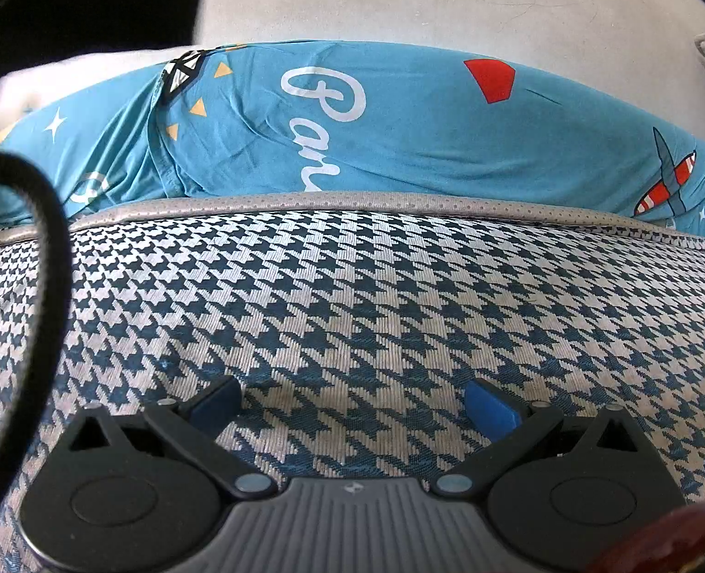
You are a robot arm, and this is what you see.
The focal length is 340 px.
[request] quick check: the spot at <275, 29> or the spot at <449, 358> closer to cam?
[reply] spot at <449, 358>
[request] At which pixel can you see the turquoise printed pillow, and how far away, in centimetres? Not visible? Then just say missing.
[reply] <396, 125>, 30cm
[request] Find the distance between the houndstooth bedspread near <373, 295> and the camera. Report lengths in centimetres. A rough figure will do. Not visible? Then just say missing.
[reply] 20
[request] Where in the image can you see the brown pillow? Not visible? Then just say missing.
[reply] missing
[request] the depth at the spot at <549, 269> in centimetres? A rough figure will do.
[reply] 23
